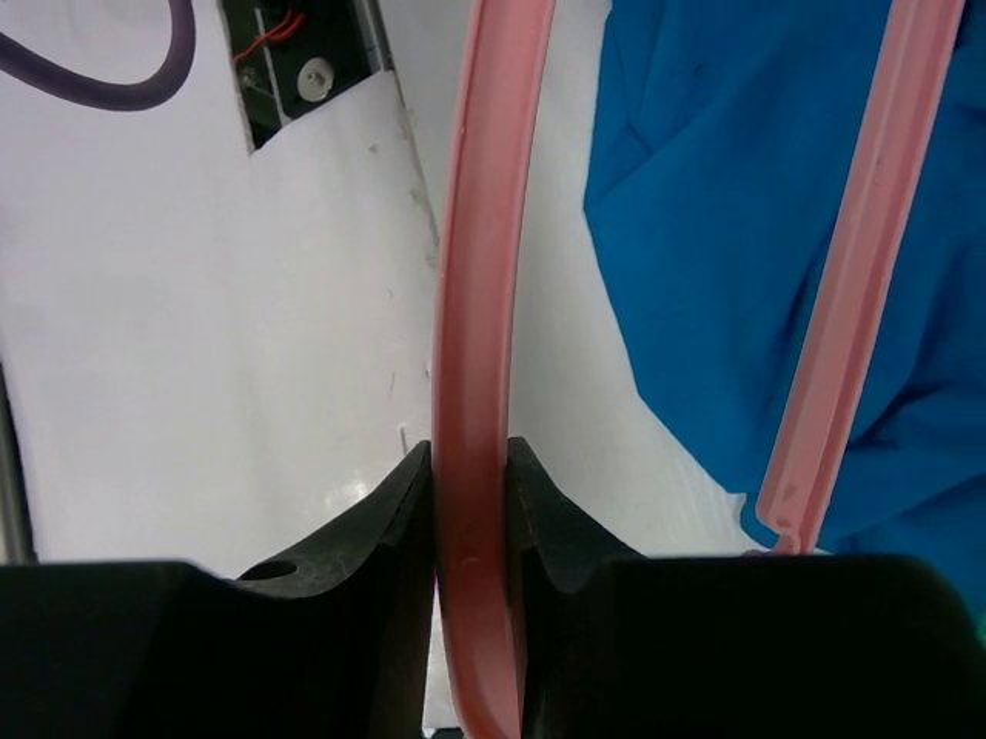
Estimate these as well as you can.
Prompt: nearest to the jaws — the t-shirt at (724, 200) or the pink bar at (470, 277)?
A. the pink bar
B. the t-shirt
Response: A

